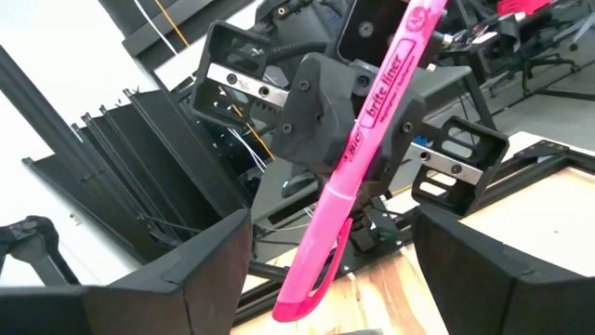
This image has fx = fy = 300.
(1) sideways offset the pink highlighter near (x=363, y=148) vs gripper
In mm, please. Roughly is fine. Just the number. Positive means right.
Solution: +8
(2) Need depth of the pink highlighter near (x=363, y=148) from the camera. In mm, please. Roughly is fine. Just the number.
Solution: 94
